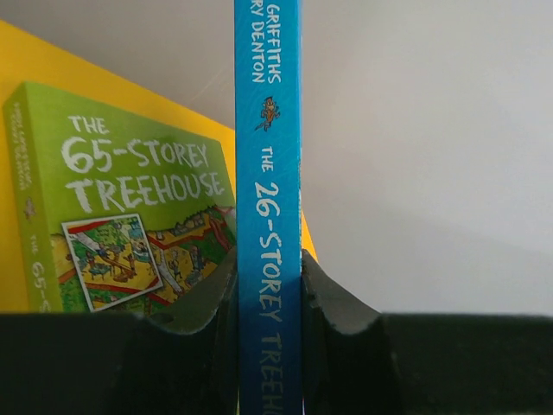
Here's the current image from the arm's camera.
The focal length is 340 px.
Q1. Give the depth of the point at [147, 291] relative to the camera.
A1. about 0.156m

Q2. Depth-wise, which is further back, the point at [135, 103] or the point at [407, 58]?
A2. the point at [407, 58]

Q3. If you measured from the camera, would the point at [53, 180] or the point at [265, 396] be closer?
A3. the point at [265, 396]

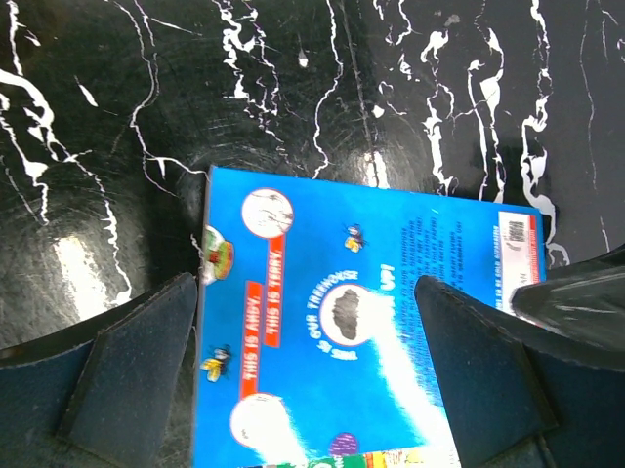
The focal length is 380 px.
Q4. Give the depth of the point at [340, 258] relative to the camera.
A4. about 0.181m

Q5. Depth-wise, which is further back, the point at [35, 375] or the point at [33, 319]?
A5. the point at [33, 319]

Q6. If you measured from the camera, would the point at [193, 364] or the point at [528, 82] be closer?
A6. the point at [193, 364]

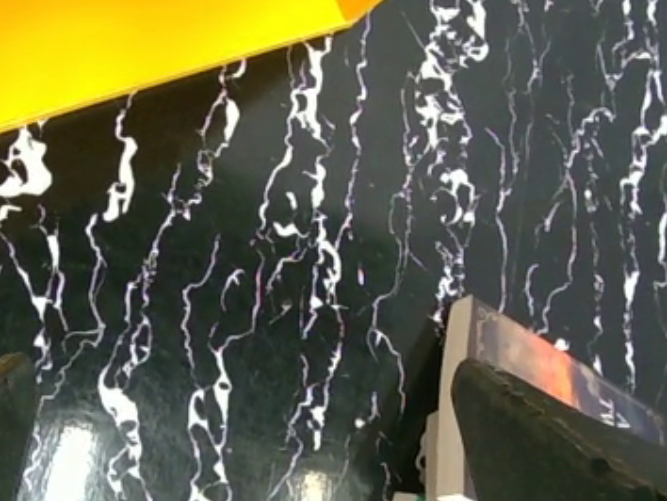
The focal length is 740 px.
Q7. Give the depth of the point at [537, 185] relative to the camera.
A7. about 0.592m

Q8. Depth-wise, which is further back, the point at [81, 313] or the point at [311, 368]?
A8. the point at [311, 368]

Q9. If you measured from the camera, would the point at [436, 91] or the point at [161, 302] be closer?
A9. the point at [161, 302]

